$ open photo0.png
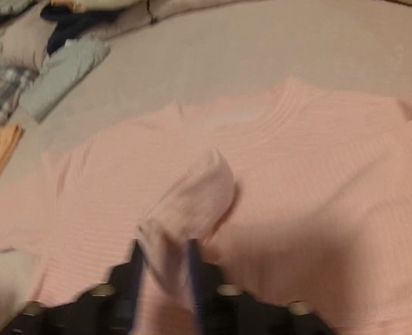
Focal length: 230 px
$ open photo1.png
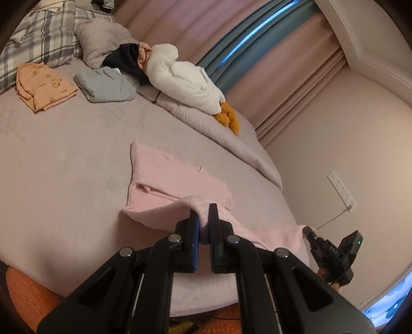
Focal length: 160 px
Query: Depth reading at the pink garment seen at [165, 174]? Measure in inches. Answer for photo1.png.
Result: approximately 16.5 inches
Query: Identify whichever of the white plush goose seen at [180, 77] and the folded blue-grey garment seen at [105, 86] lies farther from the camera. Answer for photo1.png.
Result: the white plush goose
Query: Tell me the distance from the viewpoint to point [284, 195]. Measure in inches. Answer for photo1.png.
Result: approximately 58.5 inches
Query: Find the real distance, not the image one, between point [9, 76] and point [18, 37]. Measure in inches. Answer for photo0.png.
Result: approximately 5.9 inches
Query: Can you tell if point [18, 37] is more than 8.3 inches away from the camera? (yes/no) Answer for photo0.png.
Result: yes
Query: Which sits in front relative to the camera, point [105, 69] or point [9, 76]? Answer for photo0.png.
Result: point [105, 69]
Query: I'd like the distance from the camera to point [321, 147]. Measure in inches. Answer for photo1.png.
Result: approximately 50.4 inches
